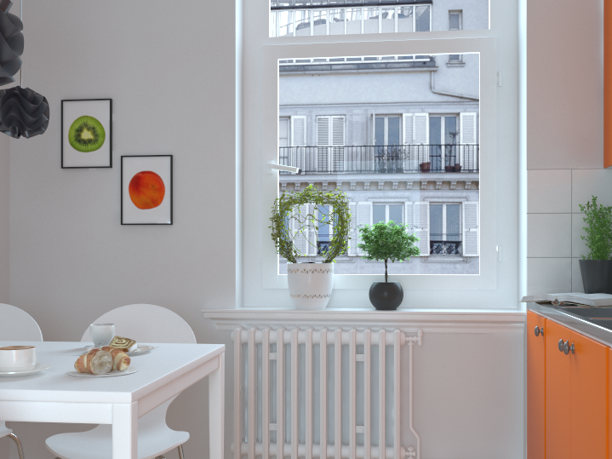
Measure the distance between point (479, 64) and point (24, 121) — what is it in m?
2.08

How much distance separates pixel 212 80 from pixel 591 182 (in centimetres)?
173

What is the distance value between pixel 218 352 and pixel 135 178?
1.47 meters

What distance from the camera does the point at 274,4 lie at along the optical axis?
12.0 ft

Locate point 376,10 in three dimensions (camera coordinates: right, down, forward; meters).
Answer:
(0.33, -1.04, 3.61)

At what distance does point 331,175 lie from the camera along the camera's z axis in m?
3.58

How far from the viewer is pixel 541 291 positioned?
3189 millimetres

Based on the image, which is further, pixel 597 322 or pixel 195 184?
pixel 195 184

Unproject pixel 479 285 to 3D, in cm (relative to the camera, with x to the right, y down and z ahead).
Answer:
(80, 26, 346)

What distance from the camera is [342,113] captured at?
11.7 ft

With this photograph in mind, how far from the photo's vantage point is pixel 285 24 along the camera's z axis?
144 inches

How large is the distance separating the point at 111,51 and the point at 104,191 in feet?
2.14

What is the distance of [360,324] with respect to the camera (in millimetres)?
3350

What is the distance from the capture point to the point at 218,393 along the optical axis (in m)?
2.34

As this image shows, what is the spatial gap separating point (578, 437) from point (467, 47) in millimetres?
1933

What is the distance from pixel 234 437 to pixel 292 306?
66cm

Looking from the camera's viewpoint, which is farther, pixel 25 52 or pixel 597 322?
pixel 25 52

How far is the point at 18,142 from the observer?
11.8ft

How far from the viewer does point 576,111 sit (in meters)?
3.20

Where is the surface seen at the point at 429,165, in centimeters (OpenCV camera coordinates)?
(57, -30, 352)
